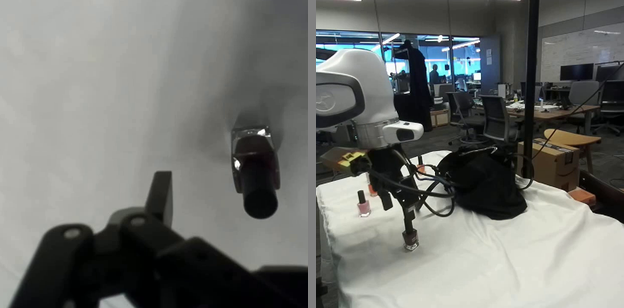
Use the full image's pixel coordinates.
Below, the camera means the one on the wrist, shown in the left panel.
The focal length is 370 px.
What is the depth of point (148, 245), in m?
0.103
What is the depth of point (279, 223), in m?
0.277
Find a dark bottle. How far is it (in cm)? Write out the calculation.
Pixel: (253, 146)
Endpoints: (232, 168), (279, 165)
Size in pixels = √((279 - 232)² + (168 - 165)²) = 47 px
True size ≈ 2.7 cm
Depth = focal length · true size / size in pixels = 370 · 2.7 / 47 = 21.3 cm
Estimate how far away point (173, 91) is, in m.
0.248
